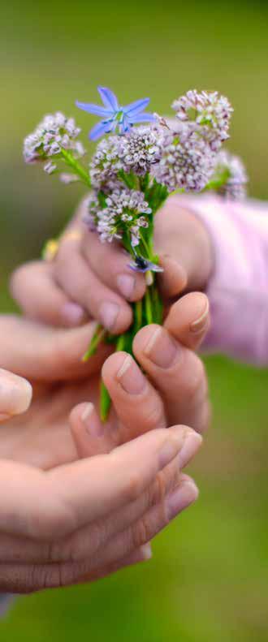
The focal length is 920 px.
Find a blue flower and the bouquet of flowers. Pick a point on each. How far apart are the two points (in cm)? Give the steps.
Blue flower: pixel (115, 114), depth ≈ 34.2 cm
Bouquet of flowers: pixel (140, 177), depth ≈ 34.5 cm
Difference across the image ≈ 2.5 cm
Depth difference = 34.5 − 34.2 = 0.3 cm
Total distance = √(difference across the image² + depth difference²) = √(2.5² + 0.3²) = 2.5 cm
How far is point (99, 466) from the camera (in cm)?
32.6
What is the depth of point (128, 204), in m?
0.341
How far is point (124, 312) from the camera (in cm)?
38.2
